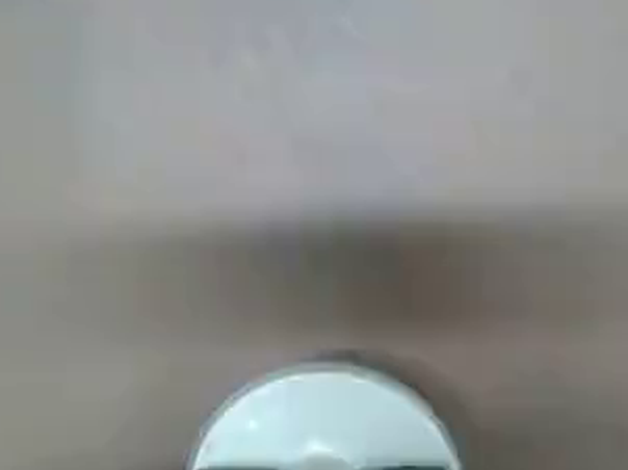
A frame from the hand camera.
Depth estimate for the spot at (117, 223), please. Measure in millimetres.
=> Close to 201 millimetres.
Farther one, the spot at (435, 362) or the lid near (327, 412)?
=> The spot at (435, 362) lies farther out.
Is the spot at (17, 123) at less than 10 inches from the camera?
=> Yes
